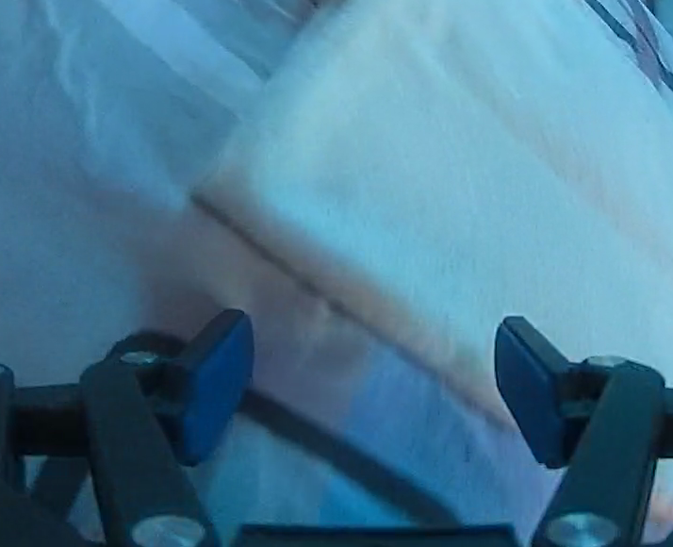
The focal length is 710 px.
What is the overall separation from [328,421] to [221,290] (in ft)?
0.126

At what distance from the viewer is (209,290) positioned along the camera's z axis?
155 mm

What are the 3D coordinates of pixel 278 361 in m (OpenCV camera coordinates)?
(-0.013, 0.020, 0.158)

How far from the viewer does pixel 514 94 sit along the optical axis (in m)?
0.271

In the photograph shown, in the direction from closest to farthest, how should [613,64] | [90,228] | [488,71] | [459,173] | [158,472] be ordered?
1. [158,472]
2. [90,228]
3. [459,173]
4. [488,71]
5. [613,64]

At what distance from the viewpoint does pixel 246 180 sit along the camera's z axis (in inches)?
6.64

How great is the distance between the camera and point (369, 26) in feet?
0.748

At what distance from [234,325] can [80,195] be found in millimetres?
45

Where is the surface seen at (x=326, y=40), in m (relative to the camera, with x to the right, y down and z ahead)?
(-0.004, -0.073, 0.211)

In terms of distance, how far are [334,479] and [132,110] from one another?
0.321 ft

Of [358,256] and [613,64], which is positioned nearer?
[358,256]

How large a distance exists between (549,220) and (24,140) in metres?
0.180

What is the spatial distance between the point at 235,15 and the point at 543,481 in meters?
0.162

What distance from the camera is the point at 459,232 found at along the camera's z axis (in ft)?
0.694

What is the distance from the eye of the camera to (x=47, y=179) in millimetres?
140

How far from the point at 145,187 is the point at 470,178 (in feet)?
0.376

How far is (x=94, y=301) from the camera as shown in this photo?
136 mm

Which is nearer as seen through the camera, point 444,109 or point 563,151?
point 444,109

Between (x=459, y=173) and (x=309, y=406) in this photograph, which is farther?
(x=459, y=173)

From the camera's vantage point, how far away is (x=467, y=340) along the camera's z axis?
0.193 metres

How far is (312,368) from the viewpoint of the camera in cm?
16.3

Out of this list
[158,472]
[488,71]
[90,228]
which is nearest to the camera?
[158,472]

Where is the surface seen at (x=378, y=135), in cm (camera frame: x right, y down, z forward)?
(1.2, -4.1, 20.8)
